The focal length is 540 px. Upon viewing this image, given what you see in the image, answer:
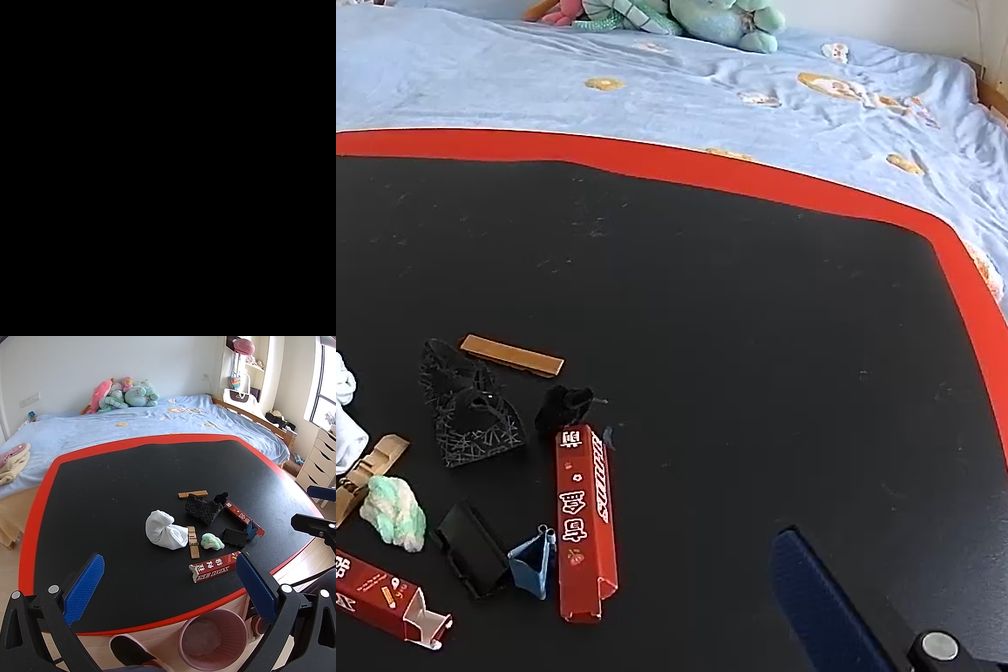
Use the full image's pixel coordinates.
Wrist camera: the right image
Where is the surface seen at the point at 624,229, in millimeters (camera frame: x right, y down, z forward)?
(-34, -81, 405)

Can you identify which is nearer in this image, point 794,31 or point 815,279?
point 815,279

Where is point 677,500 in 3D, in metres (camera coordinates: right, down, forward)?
(0.005, 0.077, 0.245)

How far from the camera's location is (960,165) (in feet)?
2.862

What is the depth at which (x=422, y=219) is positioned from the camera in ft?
1.278

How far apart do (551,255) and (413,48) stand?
0.930 metres

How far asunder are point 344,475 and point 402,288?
5.84 inches

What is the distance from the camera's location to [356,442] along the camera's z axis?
0.224 m

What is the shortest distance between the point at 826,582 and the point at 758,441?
0.188 metres

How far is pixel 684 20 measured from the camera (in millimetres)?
1179

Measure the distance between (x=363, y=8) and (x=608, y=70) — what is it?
0.812 metres

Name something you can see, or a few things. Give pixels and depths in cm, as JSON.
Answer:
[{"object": "blue clip", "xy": [533, 566], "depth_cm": 19.2}, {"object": "black holder", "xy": [472, 549], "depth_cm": 19.9}, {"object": "blue cover", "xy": [719, 98], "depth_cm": 86.1}, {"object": "long red box", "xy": [585, 512], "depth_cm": 21.8}, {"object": "black patterned pouch", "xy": [472, 414], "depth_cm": 22.5}]

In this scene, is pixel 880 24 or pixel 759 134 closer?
pixel 759 134

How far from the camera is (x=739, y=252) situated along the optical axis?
401mm

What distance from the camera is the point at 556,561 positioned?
0.681 feet

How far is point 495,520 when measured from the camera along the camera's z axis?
22.2 cm

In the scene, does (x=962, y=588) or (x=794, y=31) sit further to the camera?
(x=794, y=31)

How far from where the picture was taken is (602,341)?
1.033ft
